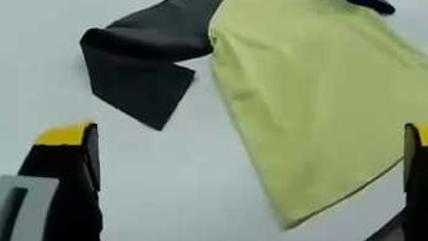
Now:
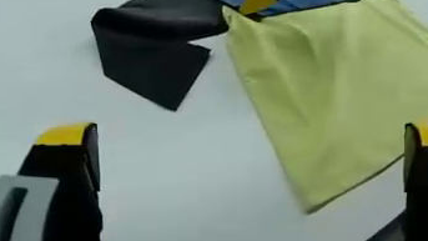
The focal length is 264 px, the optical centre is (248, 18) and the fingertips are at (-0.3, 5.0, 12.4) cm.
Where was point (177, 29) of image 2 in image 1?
[163, 50]
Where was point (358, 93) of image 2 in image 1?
[338, 113]
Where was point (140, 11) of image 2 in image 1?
[127, 32]
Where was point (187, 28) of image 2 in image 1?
[173, 49]
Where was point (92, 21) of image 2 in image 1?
[81, 41]
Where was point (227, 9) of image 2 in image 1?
[213, 30]
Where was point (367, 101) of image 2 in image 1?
[347, 121]
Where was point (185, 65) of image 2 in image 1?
[170, 87]
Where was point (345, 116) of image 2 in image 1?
[325, 135]
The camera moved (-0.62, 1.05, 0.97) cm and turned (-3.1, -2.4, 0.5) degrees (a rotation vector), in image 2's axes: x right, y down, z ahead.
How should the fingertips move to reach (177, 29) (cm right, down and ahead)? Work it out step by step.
In image 1: (163, 50)
Lens distortion: small
Corrected for the turn = (163, 50) rotated by (3.1, 2.4, -0.5) degrees = (176, 36)
Parallax in y = 36 − 29 = 7 px, too small to triangulate
Depth ≈ 30.6 cm
Right of the camera ≈ -8.5 cm
Down from the camera ≈ 1.3 cm
From the fingertips = (right, down, depth) − fingertips = (-8.5, 1.3, 30.6) − (-0.3, 5.0, 12.4) = (-8.2, -3.7, 18.2) cm
Would closing now pinch that exact spot? no
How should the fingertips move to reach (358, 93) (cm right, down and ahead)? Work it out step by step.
In image 1: (338, 113)
Lens distortion: too large to triangulate
Depth ≈ 26.3 cm
Right of the camera ≈ 12.0 cm
Down from the camera ≈ 8.1 cm
From the fingertips = (right, down, depth) − fingertips = (12.0, 8.1, 26.3) − (-0.3, 5.0, 12.4) = (12.3, 3.1, 13.9) cm
Would closing now pinch that exact spot? no
